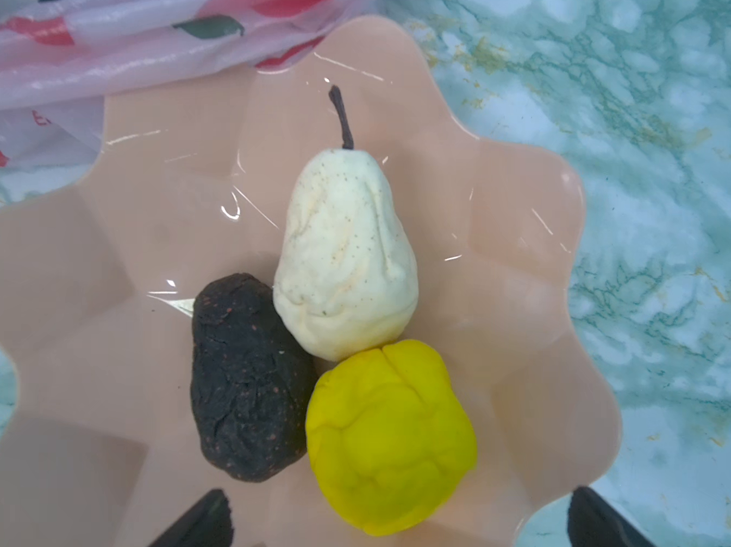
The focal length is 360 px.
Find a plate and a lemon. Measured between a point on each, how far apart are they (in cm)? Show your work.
Plate: at (33, 320), depth ≈ 14.7 cm
Lemon: at (389, 434), depth ≈ 12.9 cm
Difference in the image plane ≈ 14.9 cm
Depth difference = 14.7 - 12.9 = 1.8 cm
Total distance = √(difference in the image plane² + depth difference²) = √(14.9² + 1.8²) = 15.0 cm
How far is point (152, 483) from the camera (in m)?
0.159
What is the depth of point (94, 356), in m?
0.160
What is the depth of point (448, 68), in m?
0.223
